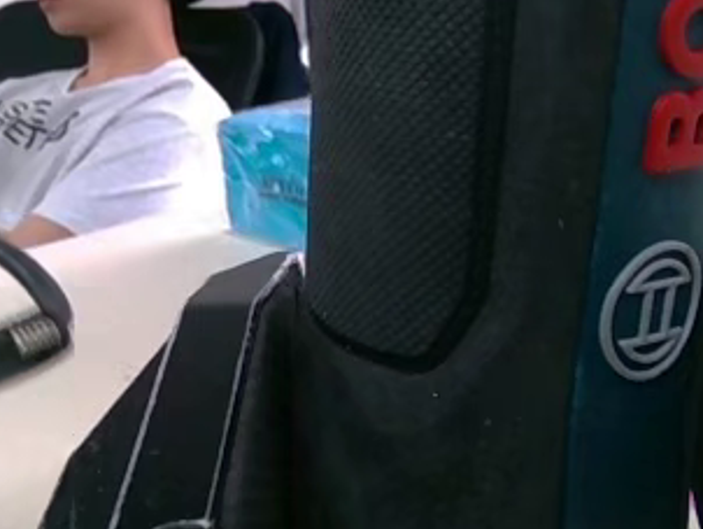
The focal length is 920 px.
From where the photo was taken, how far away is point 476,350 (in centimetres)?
6.8

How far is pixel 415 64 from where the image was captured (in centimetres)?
6.4

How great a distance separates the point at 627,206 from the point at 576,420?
0.66 inches

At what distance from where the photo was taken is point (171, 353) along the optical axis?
2.99 inches

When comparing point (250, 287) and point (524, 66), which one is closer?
point (524, 66)

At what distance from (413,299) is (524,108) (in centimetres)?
1.7

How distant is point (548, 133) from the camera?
0.062 m

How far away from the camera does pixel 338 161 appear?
2.79 inches

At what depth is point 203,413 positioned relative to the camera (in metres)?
0.068

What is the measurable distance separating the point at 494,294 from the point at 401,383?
0.011m

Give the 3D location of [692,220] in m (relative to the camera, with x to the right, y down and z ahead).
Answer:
(0.025, -0.003, 0.067)

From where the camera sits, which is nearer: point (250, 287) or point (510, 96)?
point (510, 96)

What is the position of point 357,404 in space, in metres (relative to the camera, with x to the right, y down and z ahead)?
(0.001, 0.011, 0.074)

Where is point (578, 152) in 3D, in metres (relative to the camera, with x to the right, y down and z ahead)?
(0.016, -0.008, 0.062)

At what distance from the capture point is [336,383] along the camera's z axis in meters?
0.075

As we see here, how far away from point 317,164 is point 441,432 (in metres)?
0.023

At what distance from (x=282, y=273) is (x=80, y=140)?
37.36 inches

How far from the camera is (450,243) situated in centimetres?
6.6

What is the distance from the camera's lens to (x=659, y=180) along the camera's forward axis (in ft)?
0.211
